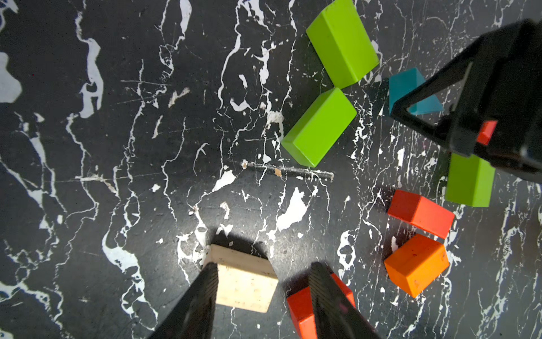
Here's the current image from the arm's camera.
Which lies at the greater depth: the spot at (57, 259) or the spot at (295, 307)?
spot at (295, 307)
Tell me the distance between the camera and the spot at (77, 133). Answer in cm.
13.6
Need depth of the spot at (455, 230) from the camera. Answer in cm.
25.7
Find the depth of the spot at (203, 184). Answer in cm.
16.2
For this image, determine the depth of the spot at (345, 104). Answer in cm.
15.8
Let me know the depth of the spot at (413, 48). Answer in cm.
20.8
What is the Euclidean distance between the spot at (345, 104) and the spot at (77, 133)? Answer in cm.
20.4
